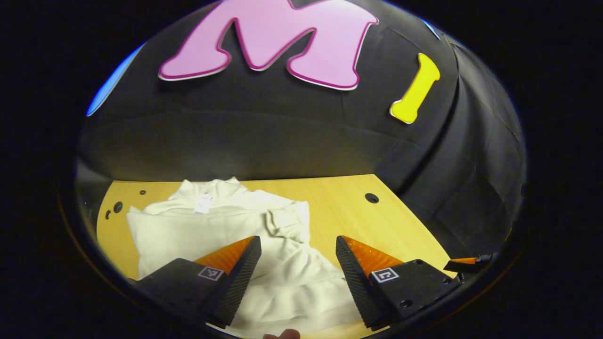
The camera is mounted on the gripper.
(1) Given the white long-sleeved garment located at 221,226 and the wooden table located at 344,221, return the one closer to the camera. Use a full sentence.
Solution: Comparing the white long-sleeved garment located at 221,226 and the wooden table located at 344,221, the smaller distance from the camera belongs to the white long-sleeved garment.
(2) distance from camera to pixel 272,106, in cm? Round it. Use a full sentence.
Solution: Along the camera's viewing axis, pixel 272,106 is 24 centimetres out.
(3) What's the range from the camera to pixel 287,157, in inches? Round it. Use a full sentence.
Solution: From the lens, pixel 287,157 is about 14 inches away.
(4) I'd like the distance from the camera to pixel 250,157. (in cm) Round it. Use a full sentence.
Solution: Looking through the camera, pixel 250,157 is about 34 centimetres away.
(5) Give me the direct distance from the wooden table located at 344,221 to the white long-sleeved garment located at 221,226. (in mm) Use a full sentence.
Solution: Measured point to point, the wooden table located at 344,221 and the white long-sleeved garment located at 221,226 are 299 millimetres apart.
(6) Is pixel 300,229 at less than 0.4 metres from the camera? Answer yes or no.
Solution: Yes
